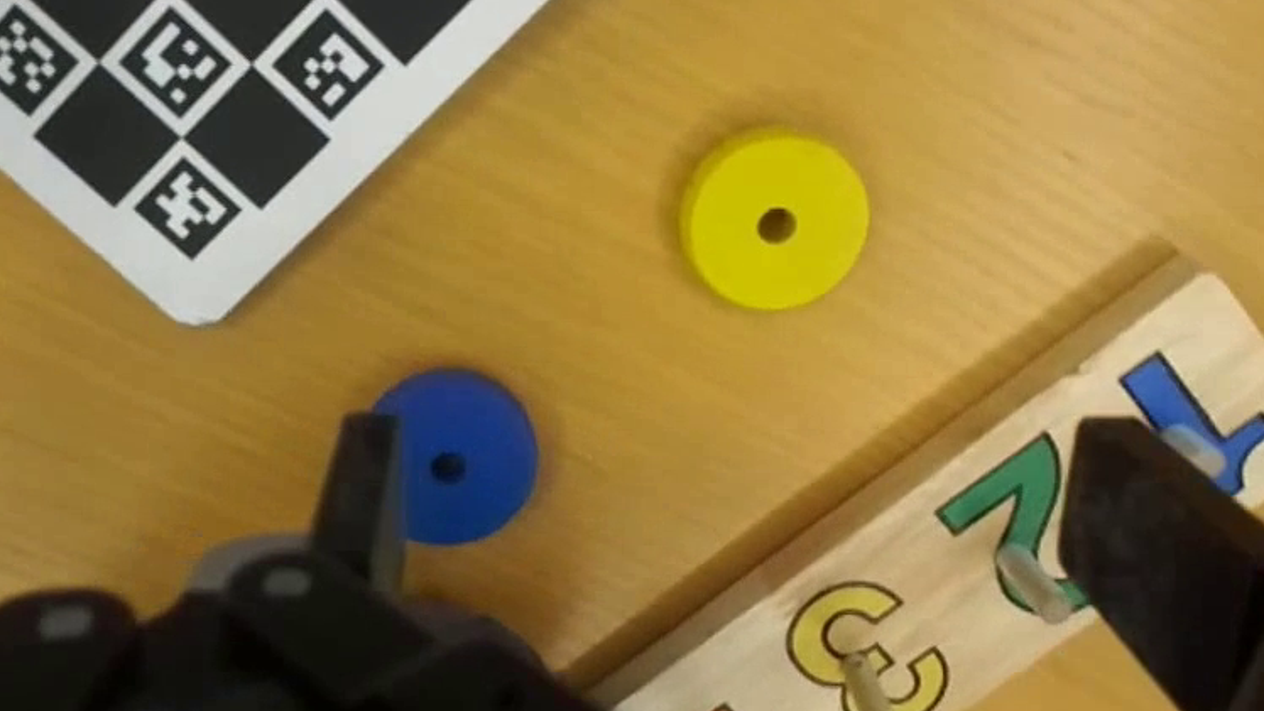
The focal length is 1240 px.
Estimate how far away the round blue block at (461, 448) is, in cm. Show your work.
Actual size ~ 3.9 cm
Endpoints: (442, 367), (483, 540)
Size in pixels = sqrt((483 - 442)**2 + (540 - 367)**2) = 178 px
Distance from the camera = focal length * actual size / size in pixels = 1240 * 3.9 / 178 = 27.2 cm
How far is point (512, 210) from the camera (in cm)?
25.0
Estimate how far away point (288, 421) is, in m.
0.26
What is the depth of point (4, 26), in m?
0.23
